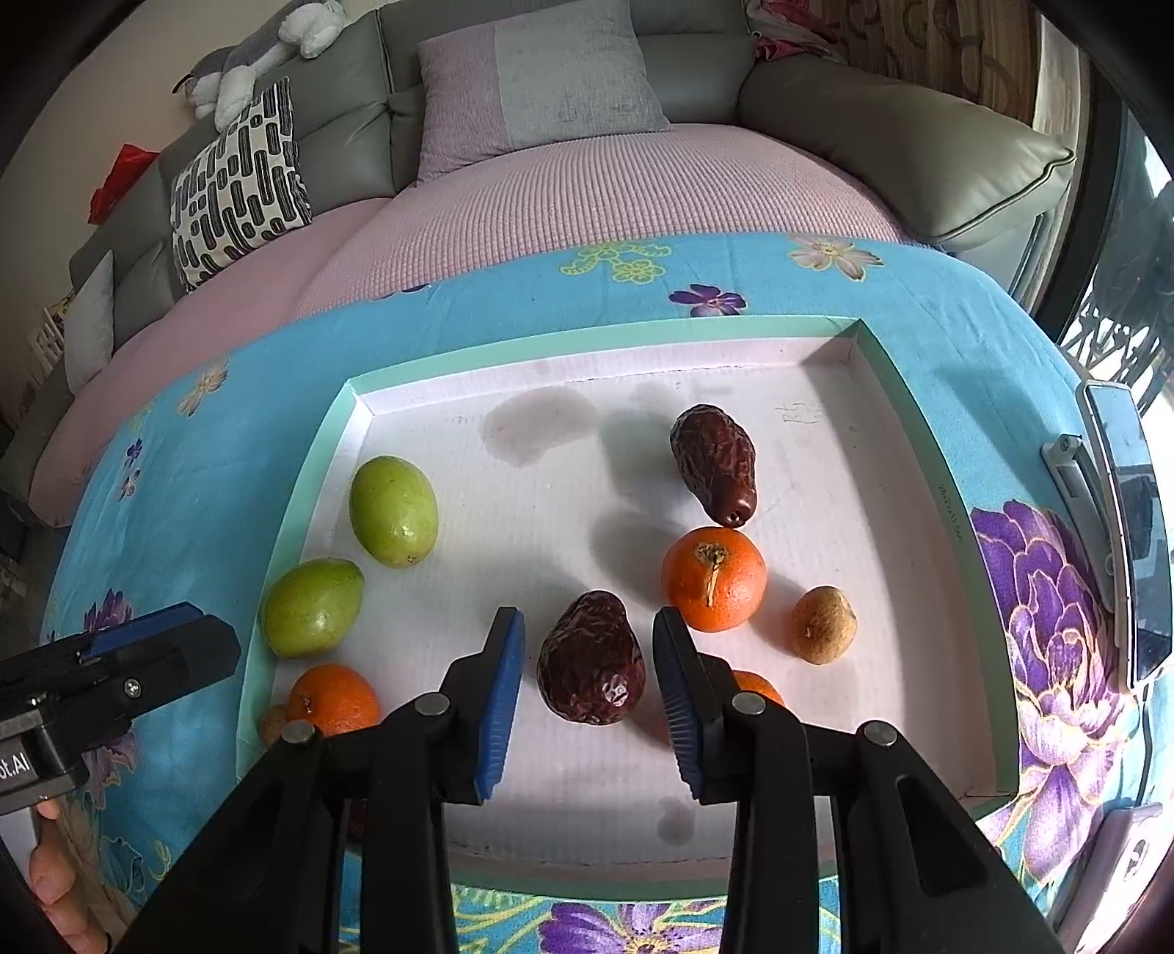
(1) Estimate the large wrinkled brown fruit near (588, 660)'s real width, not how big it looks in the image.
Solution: roughly 0.033 m
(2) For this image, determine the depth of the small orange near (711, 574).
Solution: roughly 0.133 m
